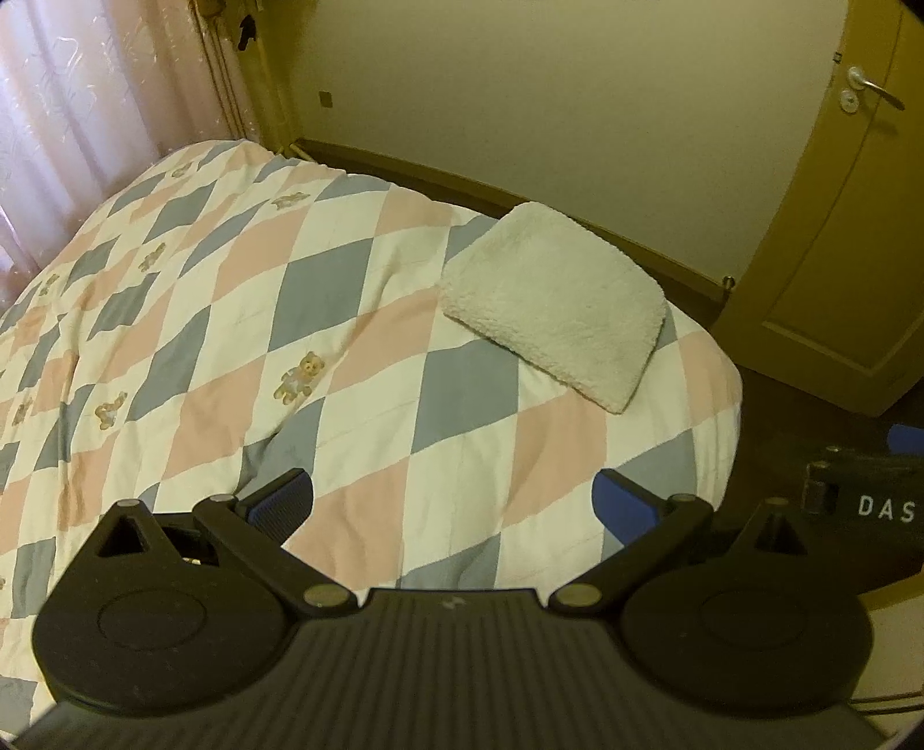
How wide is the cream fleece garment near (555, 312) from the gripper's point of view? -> About 29.3 cm
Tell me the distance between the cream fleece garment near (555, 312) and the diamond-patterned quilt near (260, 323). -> About 42.0 cm
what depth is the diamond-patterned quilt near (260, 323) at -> About 59.1 cm
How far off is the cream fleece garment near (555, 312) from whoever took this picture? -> About 53.5 cm
